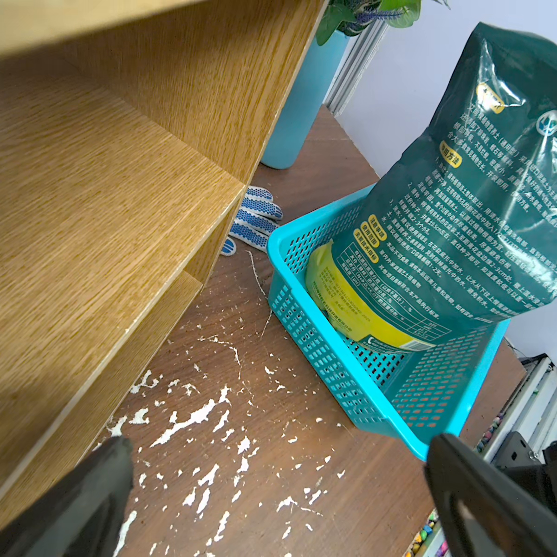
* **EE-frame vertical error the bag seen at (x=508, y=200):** up by 0.7in
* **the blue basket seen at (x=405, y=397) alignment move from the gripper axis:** right by 6.5in and down by 8.6in
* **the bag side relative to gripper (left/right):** right
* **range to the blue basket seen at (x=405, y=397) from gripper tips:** 13.9in
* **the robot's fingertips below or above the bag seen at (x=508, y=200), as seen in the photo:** below
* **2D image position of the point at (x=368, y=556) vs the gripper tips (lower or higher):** lower
